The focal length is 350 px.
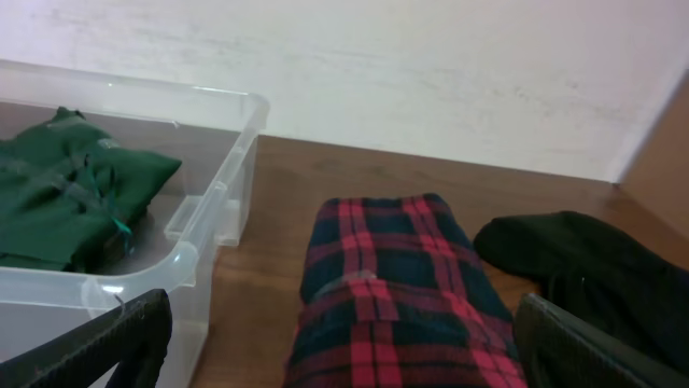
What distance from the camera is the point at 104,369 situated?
0.231 feet

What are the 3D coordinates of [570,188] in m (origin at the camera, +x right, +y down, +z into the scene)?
(0.401, -0.008, 0.607)

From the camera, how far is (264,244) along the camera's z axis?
0.37 m

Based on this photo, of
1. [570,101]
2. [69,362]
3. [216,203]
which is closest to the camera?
[69,362]

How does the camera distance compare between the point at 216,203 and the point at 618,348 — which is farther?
the point at 216,203

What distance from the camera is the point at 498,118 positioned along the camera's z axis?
1.981ft

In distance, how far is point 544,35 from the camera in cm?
54.4

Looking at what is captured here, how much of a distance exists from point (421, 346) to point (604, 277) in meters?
0.23

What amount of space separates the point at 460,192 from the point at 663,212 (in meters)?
0.35

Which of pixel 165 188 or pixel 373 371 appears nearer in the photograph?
pixel 373 371

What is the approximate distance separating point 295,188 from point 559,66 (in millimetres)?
474

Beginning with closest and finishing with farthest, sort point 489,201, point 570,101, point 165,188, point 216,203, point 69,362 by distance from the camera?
1. point 69,362
2. point 216,203
3. point 165,188
4. point 489,201
5. point 570,101

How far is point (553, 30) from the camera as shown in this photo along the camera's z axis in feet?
1.78

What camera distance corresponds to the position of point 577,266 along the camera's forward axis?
13.35 inches

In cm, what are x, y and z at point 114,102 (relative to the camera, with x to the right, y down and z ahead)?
(-22.3, -8.8, 34.1)

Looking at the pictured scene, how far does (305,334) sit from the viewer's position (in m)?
0.24

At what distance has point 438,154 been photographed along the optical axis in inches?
24.87

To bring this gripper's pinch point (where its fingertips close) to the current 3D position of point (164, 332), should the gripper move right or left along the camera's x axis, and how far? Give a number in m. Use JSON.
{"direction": "left", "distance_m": 0.047}

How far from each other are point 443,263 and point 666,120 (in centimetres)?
59.0

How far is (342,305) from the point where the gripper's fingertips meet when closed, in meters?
0.15

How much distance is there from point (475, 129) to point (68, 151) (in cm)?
57.0

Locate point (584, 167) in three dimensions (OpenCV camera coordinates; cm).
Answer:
(45.7, -4.7, 65.2)

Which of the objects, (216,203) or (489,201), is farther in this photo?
(489,201)

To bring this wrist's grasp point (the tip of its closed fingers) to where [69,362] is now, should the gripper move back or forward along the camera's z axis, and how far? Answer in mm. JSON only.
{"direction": "back", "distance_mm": 33}

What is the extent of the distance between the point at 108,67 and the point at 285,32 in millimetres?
287

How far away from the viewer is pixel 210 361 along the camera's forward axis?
0.815 feet

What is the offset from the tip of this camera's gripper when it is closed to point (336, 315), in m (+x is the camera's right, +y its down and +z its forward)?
(-0.003, 0.048, 0.141)
